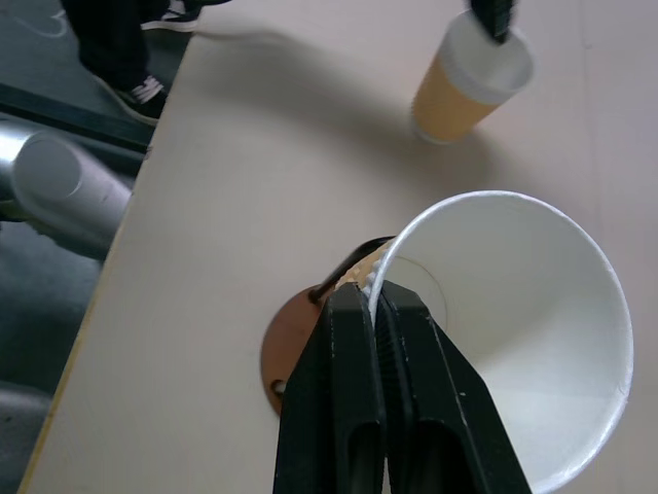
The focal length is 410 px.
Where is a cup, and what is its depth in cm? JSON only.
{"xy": [474, 74], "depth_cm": 28.3}
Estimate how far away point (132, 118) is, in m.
1.046
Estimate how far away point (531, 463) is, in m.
0.092
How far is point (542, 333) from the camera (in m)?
0.112
